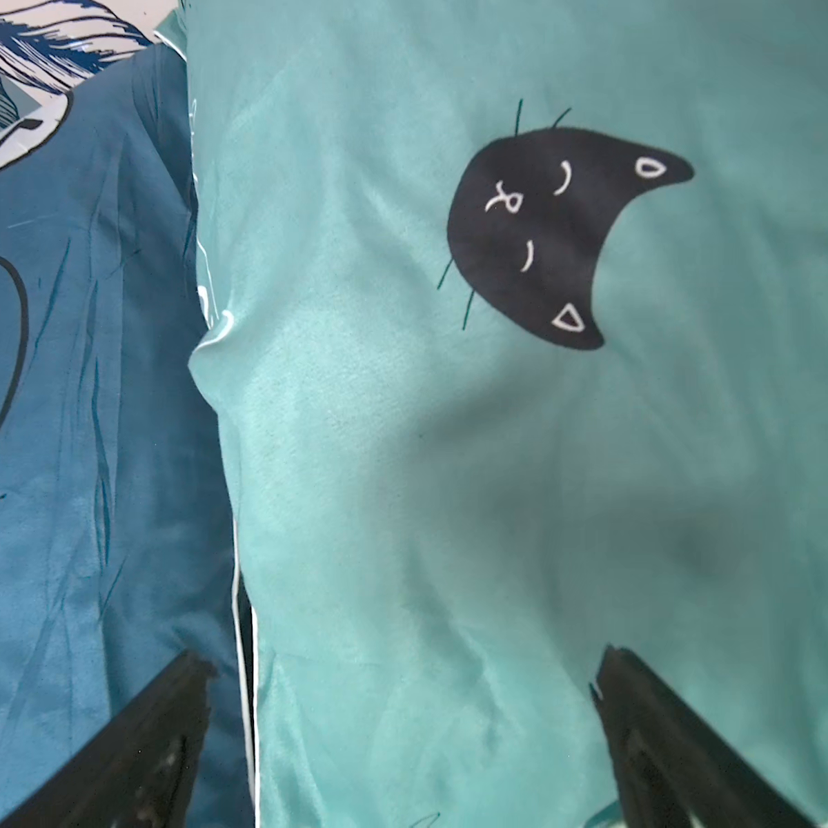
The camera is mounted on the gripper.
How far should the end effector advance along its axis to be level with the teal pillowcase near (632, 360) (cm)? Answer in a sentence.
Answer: In the gripper's forward direction, the gap from the tips to the teal pillowcase near (632, 360) measures 6.2 cm.
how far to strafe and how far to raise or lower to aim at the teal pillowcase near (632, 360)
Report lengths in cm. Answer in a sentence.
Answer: You point straight at the teal pillowcase near (632, 360) after moving 6.4 cm right and 4.1 cm up.
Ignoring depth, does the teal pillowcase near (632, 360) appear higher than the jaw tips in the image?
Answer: Yes.
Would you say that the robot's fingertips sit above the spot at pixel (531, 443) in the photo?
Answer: No.
